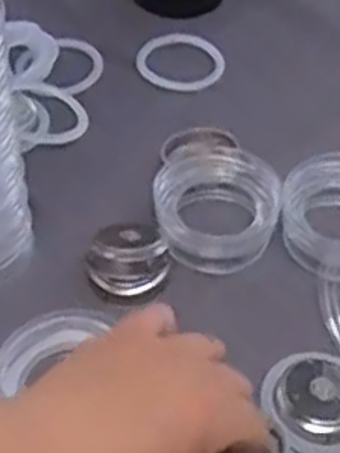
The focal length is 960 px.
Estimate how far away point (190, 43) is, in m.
0.646
